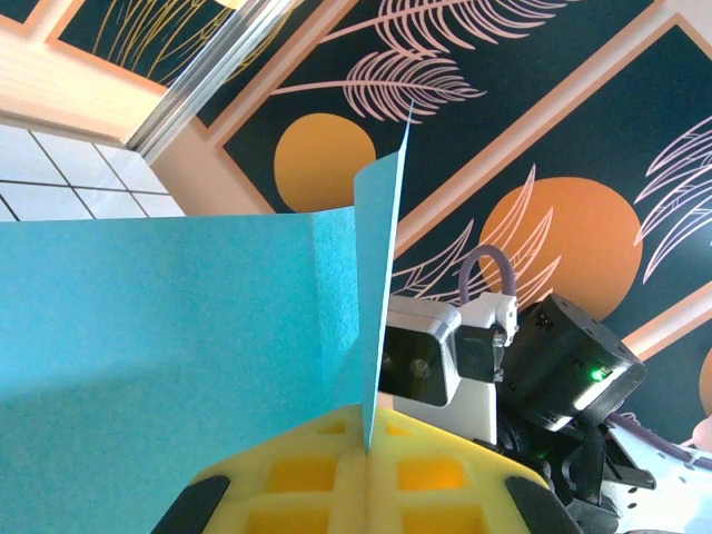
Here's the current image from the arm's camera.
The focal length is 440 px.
At what distance from the camera does point 105,41 appear? Answer: 23.3 in
Which of point 278,187 or point 545,314 is the shorter distance from the camera? Answer: point 545,314
How much distance separates the camera from point 522,119? Answer: 25.6 in
Guess how far point 515,140 is from the lens. Answer: 25.8 in
Say the depth of point 309,151. Answer: 29.2 in
What's the depth of point 144,138 in this frame? Answer: 30.8 in
